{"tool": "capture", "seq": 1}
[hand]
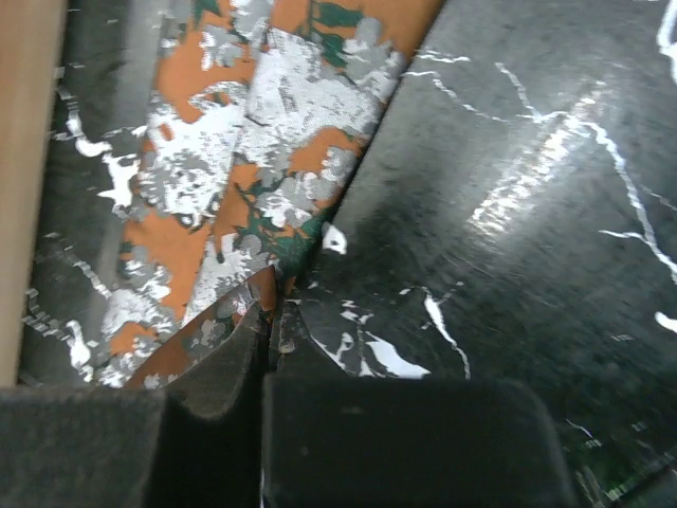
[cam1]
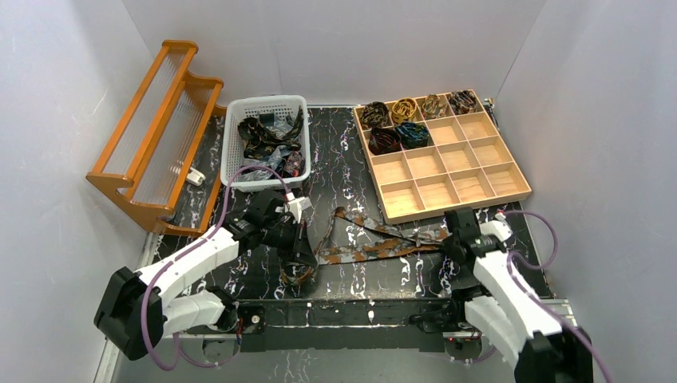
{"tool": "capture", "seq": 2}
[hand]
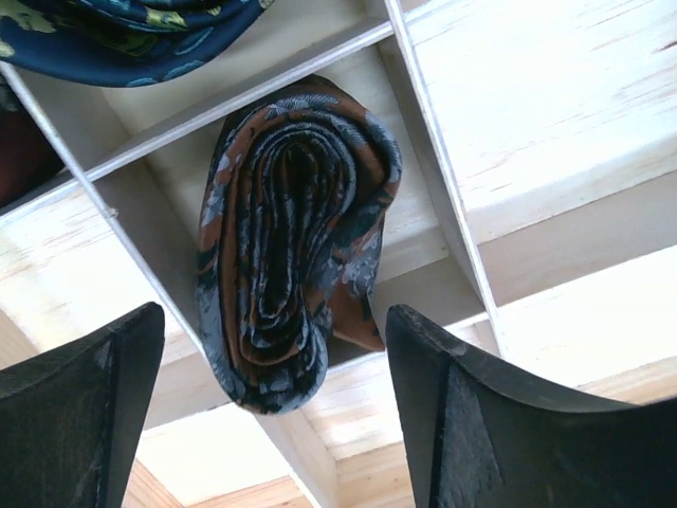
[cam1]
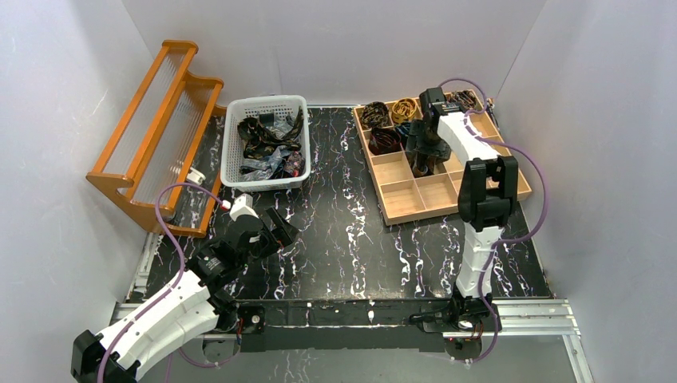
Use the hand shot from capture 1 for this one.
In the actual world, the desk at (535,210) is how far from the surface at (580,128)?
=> 26 mm
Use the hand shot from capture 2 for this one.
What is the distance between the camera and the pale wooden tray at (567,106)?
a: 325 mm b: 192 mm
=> b
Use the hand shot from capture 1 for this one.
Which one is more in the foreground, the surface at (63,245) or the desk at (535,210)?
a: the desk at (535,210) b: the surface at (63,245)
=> a
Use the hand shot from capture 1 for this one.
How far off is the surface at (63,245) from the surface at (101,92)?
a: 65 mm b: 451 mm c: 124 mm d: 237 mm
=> a
